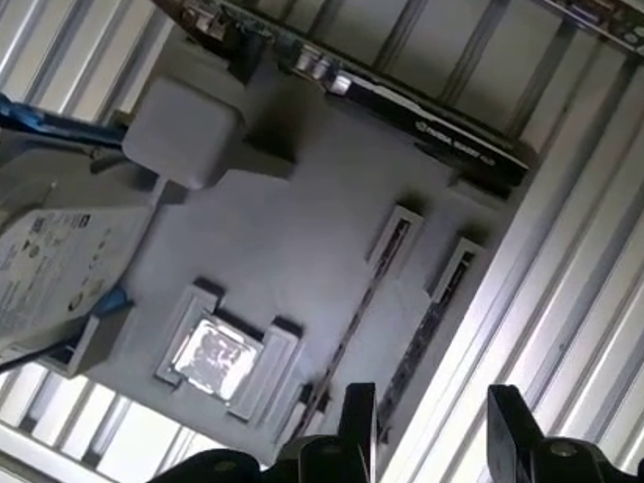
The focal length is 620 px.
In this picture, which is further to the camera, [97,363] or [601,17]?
[97,363]

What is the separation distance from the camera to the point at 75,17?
0.34m

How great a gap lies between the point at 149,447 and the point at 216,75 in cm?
20.6

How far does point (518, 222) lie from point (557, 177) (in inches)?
1.27

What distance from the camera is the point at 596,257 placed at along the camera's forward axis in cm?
32.1

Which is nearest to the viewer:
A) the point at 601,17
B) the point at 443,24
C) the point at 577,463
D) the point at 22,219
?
the point at 577,463

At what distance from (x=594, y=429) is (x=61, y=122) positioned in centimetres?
30.1

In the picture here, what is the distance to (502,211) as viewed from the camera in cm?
32.0

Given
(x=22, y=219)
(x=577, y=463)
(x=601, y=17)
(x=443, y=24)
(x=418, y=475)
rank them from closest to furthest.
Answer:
(x=577, y=463)
(x=22, y=219)
(x=601, y=17)
(x=443, y=24)
(x=418, y=475)

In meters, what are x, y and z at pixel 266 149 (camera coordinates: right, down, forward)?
(-0.028, -0.049, 0.328)

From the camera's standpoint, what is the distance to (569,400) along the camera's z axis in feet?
1.08

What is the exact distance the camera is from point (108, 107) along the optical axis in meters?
0.34

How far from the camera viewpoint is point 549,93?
1.036ft

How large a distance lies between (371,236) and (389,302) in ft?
0.12

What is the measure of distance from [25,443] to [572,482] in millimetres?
340

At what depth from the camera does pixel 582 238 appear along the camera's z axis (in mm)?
321

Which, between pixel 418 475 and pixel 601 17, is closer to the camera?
pixel 601 17

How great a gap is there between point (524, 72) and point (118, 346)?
0.26 metres

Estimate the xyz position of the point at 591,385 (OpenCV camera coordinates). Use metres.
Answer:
(0.148, 0.079, 0.328)

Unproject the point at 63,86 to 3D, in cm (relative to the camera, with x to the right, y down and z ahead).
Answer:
(-13.8, -8.4, 34.4)

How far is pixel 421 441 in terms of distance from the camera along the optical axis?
0.34m

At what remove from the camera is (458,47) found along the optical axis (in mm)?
319

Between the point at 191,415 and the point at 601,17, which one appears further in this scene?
the point at 191,415
